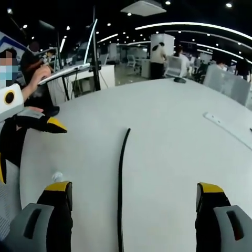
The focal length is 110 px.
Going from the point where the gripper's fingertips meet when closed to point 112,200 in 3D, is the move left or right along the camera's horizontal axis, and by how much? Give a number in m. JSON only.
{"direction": "left", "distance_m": 0.030}

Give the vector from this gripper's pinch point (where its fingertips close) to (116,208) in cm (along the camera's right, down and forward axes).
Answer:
(-2.4, 5.4, 0.8)

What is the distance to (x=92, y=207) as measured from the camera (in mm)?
131

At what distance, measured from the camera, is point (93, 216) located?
11.9cm

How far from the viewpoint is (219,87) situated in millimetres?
642

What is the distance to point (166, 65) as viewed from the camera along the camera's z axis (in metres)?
2.66

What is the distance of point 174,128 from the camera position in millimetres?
277

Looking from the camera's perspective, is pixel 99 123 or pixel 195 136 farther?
pixel 99 123

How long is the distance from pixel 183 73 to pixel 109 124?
9.070ft

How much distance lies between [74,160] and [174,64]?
286.1 cm

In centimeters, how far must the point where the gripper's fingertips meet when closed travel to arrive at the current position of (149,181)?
5.9

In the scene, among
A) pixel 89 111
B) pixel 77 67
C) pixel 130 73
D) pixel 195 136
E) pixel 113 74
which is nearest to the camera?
pixel 195 136

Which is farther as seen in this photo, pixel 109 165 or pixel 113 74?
pixel 113 74

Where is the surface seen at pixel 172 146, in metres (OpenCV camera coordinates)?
(0.101, 0.044, 0.229)

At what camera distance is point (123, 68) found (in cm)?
427.0

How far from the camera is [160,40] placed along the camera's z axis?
3687 mm

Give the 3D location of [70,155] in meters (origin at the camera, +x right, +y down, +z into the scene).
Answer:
(-0.123, 0.064, 0.217)

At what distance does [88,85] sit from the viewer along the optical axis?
2.18m

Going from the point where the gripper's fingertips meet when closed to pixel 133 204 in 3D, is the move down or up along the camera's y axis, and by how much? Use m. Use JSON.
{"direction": "down", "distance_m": 0.049}

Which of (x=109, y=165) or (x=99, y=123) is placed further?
(x=99, y=123)

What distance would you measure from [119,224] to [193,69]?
4.05 metres

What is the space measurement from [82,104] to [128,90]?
0.761ft

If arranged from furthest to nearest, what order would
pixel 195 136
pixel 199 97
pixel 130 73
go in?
pixel 130 73, pixel 199 97, pixel 195 136

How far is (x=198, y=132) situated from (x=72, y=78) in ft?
5.96

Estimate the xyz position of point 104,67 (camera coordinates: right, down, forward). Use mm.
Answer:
(-361, -960, 1630)

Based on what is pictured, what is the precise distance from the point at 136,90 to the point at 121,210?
503 mm

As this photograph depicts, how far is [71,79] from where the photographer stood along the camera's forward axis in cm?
152.2
